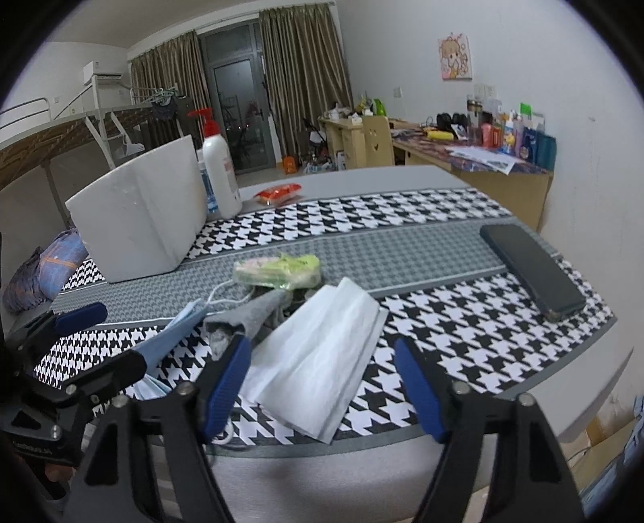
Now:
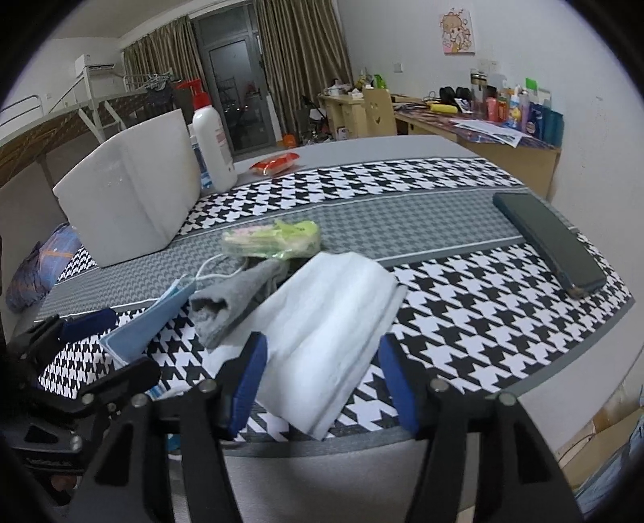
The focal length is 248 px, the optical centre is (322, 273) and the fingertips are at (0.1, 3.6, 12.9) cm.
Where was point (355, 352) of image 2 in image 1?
[350, 369]
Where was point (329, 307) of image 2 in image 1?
[326, 331]
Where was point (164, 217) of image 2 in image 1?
[175, 241]
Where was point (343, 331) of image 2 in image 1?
[339, 351]
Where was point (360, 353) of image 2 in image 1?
[353, 369]
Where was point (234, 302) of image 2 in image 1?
[250, 327]
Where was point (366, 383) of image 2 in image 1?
[359, 396]
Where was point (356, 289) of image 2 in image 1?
[350, 316]
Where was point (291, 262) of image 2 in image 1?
[295, 292]
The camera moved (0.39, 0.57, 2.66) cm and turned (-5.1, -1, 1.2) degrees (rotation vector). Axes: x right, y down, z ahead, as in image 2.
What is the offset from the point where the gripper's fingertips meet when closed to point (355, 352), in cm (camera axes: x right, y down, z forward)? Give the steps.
In image 1: (350, 369)
Lens distortion: small
Corrected for the turn = (350, 369) rotated by (5.1, 1, -1.2) degrees = (355, 344)
Shift in y = 344 - 352 = -8 px, too small to triangulate
Depth ≈ 12.6 cm
Right of the camera ≈ 1.7 cm
Down from the camera ≈ 4.2 cm
From the fingertips = (right, down, depth) - fingertips = (1.7, 4.2, 12.6) - (0.1, 3.6, 12.9) = (1.6, 0.6, -0.3) cm
Is that point where the fingertips would close? yes
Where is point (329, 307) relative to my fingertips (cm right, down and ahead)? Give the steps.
In image 1: (326, 331)
Lens distortion: small
Corrected for the turn = (326, 331) rotated by (5.1, 1, -1.2) degrees = (331, 308)
Shift in x = 331 - 329 = 2 px, too small to triangulate
Depth ≈ 14.0 cm
Right of the camera = (x - centre x) · depth / focal length = (329 - 322) · 14.0 / 248 = 0.4 cm
Down from the camera = (y - centre y) · depth / focal length = (307 - 273) · 14.0 / 248 = 1.9 cm
From the fingertips = (right, down, depth) - fingertips = (0.4, 1.9, 14.0) - (0.1, 3.6, 12.9) = (0.3, -1.7, 1.1) cm
Is that point where the fingertips would close? maybe
